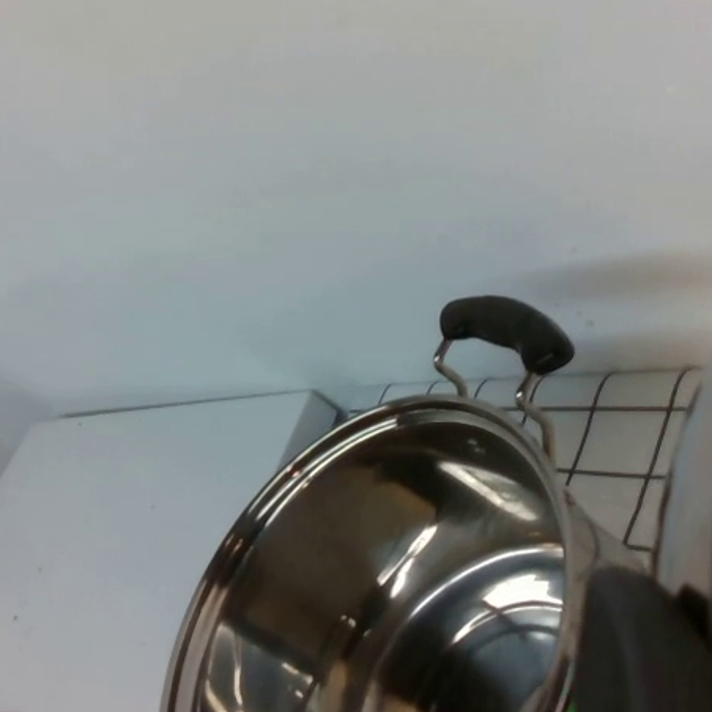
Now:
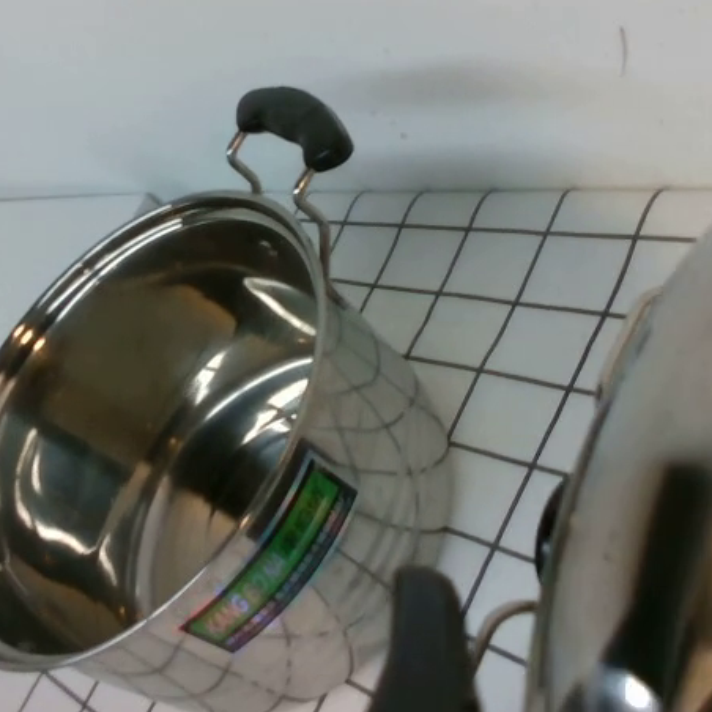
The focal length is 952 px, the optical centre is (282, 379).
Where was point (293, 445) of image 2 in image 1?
[556, 661]
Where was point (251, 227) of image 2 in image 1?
[461, 427]
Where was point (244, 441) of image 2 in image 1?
[455, 641]
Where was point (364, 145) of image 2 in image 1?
hidden
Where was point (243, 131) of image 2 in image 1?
[449, 339]
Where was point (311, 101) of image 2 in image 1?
[522, 308]
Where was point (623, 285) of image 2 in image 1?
out of view
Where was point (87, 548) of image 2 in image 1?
out of view
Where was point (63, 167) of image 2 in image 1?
[230, 372]
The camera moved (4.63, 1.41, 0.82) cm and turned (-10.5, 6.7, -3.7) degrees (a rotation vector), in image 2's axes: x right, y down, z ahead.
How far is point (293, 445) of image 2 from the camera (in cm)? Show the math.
In image 1: (556, 661)
Lens distortion: small
Corrected for the turn = (556, 661) rotated by (10.5, -6.7, 3.7) degrees = (419, 487)
Shift in x = 419 - 293 = 126 px
Pixels from centre = 419 - 282 = 137 px
Depth = (focal length × move right - pixels from centre × move ahead) / shift = (952 × 4.63 - 137 × 0.82) / 126 = (4407.76 - 112.34) / 126 = 4295.42 / 126 = 34.1 cm
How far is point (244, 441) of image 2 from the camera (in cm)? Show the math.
In image 1: (455, 641)
Lens distortion: small
Corrected for the turn = (455, 641) rotated by (10.5, -6.7, 3.7) degrees = (327, 465)
Shift in x = 327 - 244 = 83 px
Pixels from centre = 327 - 282 = 45 px
Depth = (focal length × move right - pixels from centre × move ahead) / shift = (952 × 4.63 - 45 × 0.82) / 83 = (4407.76 - 36.9) / 83 = 4370.86 / 83 = 52.7 cm
